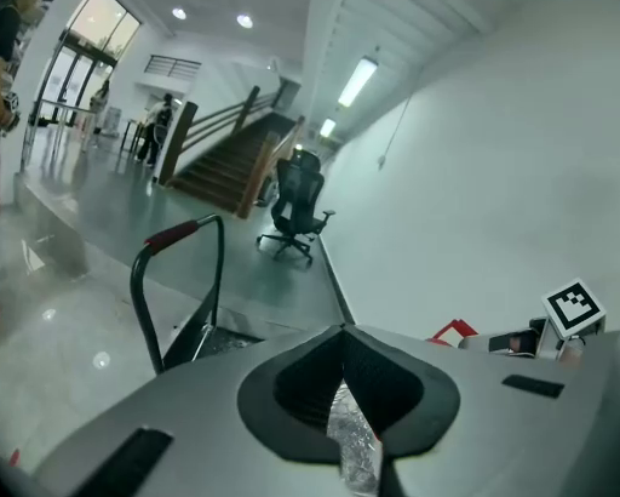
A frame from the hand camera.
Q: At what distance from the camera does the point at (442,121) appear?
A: around 0.92 meters
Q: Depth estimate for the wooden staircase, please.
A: around 3.10 meters
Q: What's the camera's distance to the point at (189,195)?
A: around 2.46 meters
